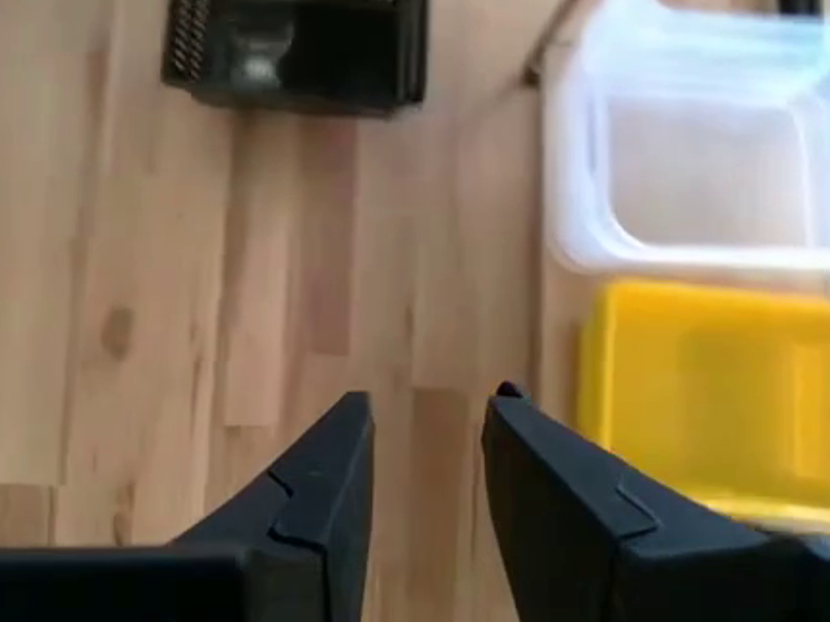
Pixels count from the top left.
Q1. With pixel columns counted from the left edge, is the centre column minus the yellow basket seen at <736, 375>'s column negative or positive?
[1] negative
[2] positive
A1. 1

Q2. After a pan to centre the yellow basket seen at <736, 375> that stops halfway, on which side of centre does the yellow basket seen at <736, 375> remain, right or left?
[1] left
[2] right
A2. 2

